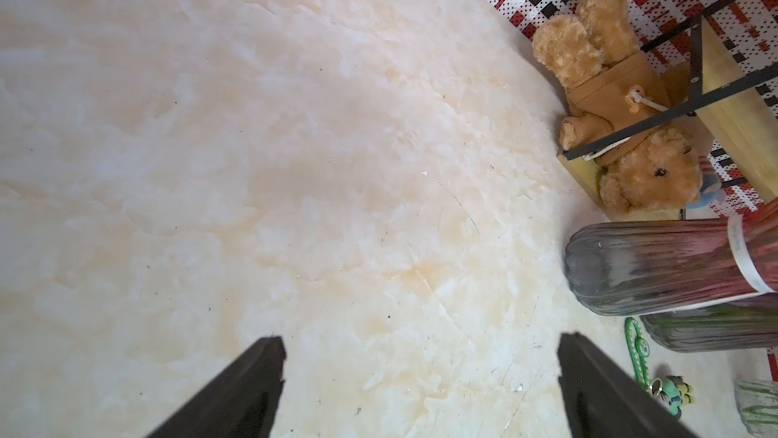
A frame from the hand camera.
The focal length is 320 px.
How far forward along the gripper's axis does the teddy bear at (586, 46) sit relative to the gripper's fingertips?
For the fingertips to be even with the teddy bear at (586, 46), the arm must advance 38.4 centimeters.
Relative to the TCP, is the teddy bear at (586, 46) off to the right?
yes
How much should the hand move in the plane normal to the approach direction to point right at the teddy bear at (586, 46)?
To line the gripper up with the teddy bear at (586, 46) in its own frame, it should move 22.1 centimeters to the right and 3.6 centimeters up.
